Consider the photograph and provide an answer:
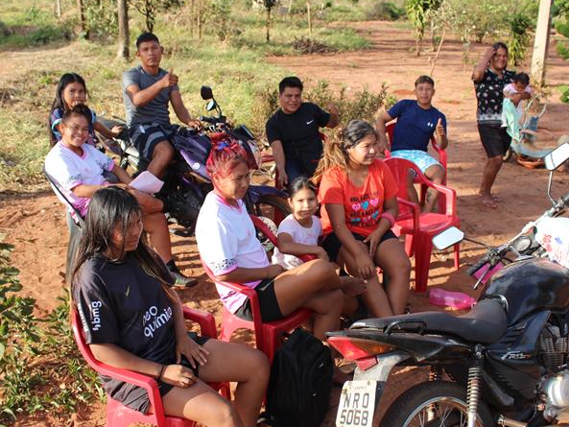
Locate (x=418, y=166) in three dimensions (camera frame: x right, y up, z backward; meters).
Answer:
(1.22, 0.43, -5.30)

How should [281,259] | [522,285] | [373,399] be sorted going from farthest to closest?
[281,259] → [522,285] → [373,399]

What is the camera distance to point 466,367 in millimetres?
2545

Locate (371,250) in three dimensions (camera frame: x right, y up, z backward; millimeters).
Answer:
(579, -248, -3866)

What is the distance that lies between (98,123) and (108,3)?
1419 cm

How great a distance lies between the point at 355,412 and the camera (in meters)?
2.31

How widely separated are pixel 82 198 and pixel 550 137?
7340 mm

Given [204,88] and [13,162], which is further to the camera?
[13,162]

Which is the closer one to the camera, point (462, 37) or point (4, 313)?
point (4, 313)

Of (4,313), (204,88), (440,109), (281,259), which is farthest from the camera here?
(440,109)

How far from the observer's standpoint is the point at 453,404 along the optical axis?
2.49m

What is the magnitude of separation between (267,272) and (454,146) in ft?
18.9

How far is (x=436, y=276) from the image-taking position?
15.7ft

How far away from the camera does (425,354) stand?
2347mm

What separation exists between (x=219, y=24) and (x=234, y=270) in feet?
55.8

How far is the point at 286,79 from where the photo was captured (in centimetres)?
521

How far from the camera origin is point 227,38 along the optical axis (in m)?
18.1

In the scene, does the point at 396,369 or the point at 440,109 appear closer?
the point at 396,369

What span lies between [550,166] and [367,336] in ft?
5.16

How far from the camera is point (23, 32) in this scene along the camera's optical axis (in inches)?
845

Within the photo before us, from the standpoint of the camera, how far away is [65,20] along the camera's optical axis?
2228 cm

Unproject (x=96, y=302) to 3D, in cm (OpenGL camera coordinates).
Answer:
(-78, -37, -247)

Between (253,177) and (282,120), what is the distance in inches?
65.5
